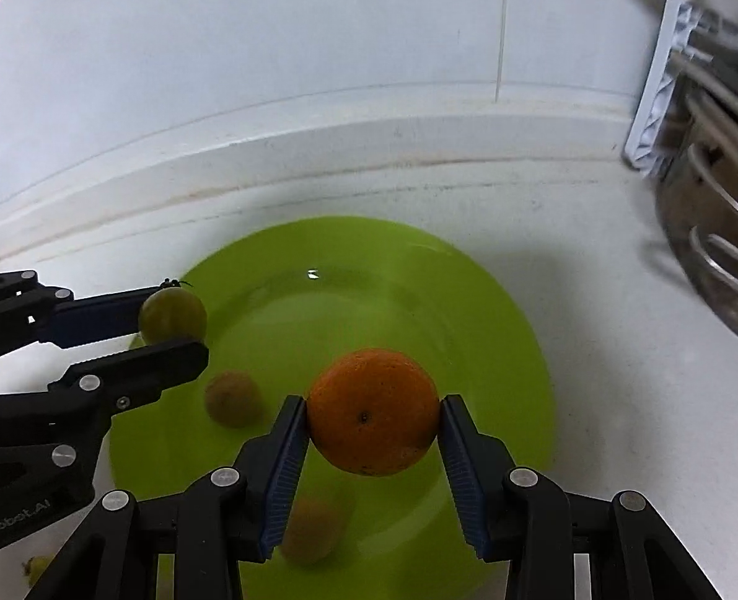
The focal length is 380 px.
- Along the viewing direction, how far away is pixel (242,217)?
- 0.268 m.
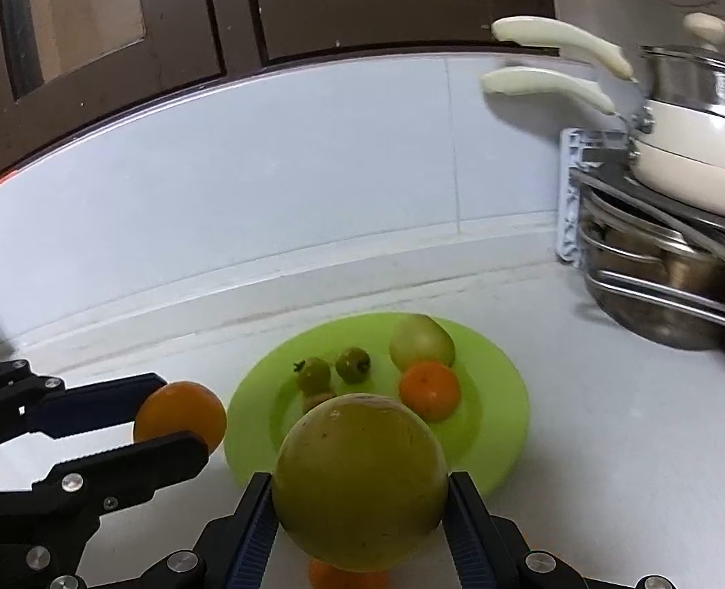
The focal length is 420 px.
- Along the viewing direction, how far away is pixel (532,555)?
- 0.067 m.
